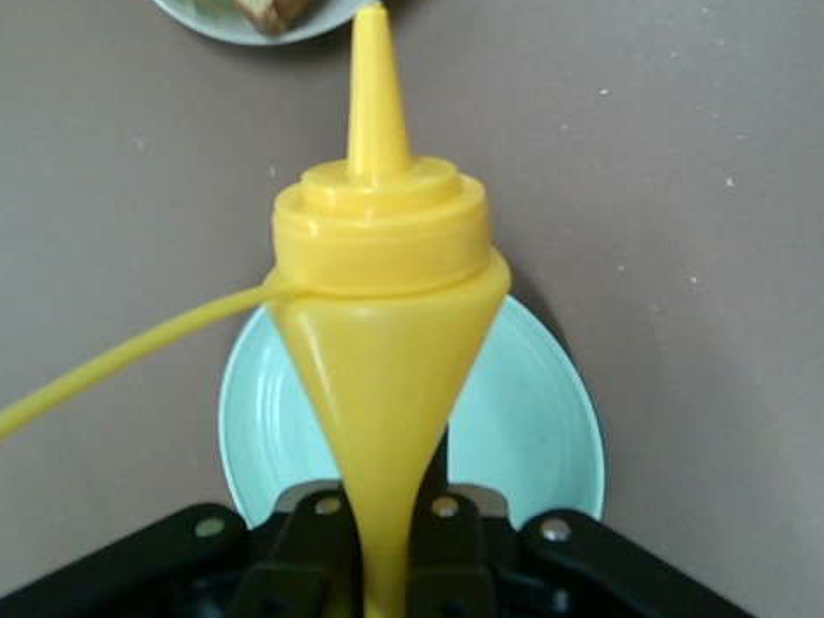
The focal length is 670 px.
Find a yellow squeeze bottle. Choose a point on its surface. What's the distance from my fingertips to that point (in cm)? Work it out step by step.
Where the fingertips would meet: at (406, 458), depth ≈ 16.4 cm
Yellow squeeze bottle: at (386, 255), depth ≈ 10.8 cm
Forward = object depth − fingertip depth = 10.8 − 16.4 = -5.6 cm
Right of the fingertips ≈ 0.1 cm
Down from the fingertips ≈ -5.3 cm
Total distance = √(forward² + right² + down²) = √((-5.6)² + 0.1² + (-5.3)²) = 7.7 cm
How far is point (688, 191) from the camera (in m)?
0.302
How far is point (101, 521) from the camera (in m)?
0.413
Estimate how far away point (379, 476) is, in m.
0.113
